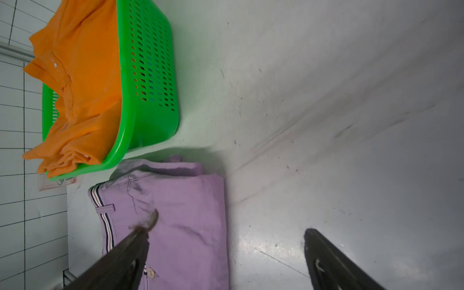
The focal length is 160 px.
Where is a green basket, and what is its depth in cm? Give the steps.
Pixel: (148, 124)
Edges: (108, 168), (164, 15)
Size in the image = √((164 − 108)² + (168 − 15)²) = 163 px
Actual size ≈ 22.6 cm
Depth = focal length × actual size / size in the image = 160 × 22.6 / 163 = 22.2 cm
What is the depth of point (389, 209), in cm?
12.5
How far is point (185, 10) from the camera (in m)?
0.26
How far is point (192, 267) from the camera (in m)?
0.21
